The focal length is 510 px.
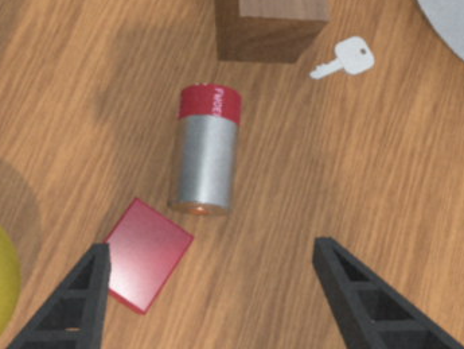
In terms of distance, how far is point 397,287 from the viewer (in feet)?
0.95

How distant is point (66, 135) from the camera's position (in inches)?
10.35

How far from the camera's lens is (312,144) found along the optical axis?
0.982 feet

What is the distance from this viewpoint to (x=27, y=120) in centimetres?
25.9
